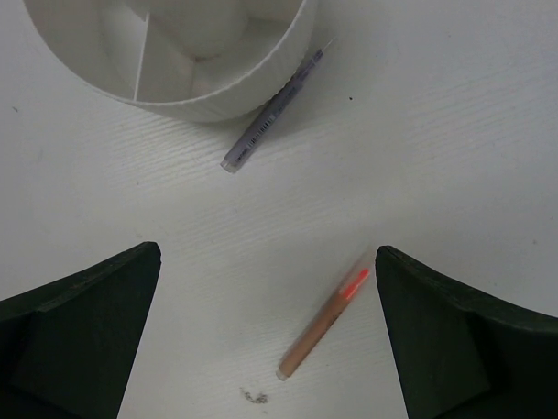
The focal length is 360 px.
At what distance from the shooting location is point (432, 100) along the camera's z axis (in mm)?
245

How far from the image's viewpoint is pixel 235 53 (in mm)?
254

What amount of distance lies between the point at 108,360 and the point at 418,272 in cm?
9.8

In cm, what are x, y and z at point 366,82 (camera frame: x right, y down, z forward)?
(6.0, -8.8, 24.8)

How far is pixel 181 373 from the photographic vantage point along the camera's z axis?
285 mm

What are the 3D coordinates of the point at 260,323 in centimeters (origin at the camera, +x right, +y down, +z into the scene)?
(-1.4, 8.7, 27.4)

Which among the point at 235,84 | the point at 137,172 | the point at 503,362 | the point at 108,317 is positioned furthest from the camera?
the point at 137,172

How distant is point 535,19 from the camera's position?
23.4 cm

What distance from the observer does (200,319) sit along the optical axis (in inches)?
10.97

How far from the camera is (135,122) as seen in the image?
0.268 metres

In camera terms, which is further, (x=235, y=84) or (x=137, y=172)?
(x=137, y=172)

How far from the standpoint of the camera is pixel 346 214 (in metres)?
0.259

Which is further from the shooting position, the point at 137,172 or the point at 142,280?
the point at 137,172

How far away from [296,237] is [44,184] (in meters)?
0.203

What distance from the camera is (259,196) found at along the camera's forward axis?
264 mm

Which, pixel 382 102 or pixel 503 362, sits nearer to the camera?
pixel 503 362

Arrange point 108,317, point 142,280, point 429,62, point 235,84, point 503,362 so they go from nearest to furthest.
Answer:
point 503,362 < point 108,317 < point 142,280 < point 235,84 < point 429,62

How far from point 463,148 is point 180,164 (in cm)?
20.3

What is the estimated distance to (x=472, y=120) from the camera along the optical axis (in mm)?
244

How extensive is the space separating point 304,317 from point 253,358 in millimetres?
53

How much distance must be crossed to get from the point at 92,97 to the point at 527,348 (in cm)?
30.0

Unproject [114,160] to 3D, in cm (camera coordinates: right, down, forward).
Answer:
(-12.6, -3.7, 27.3)

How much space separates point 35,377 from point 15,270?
0.272 meters
